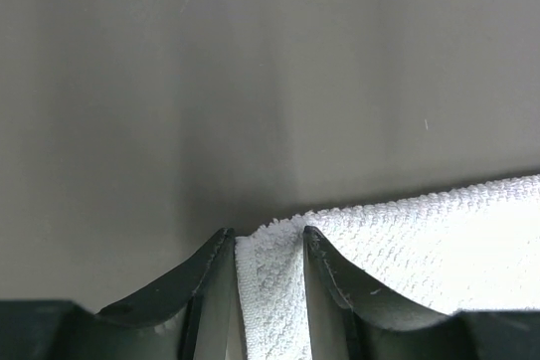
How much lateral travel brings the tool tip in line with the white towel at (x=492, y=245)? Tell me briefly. Around 112 mm right.
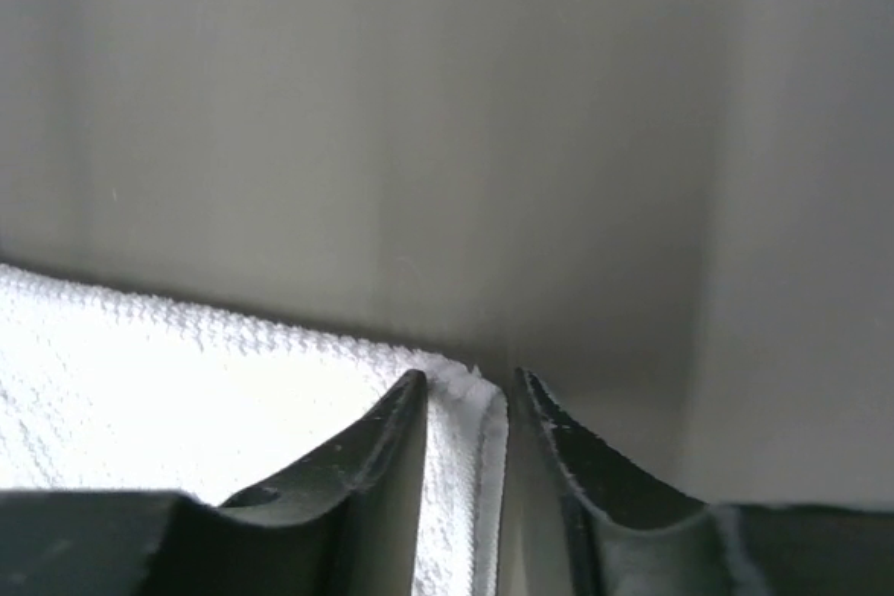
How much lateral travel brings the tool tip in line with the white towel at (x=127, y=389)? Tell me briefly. Around 115 mm left.
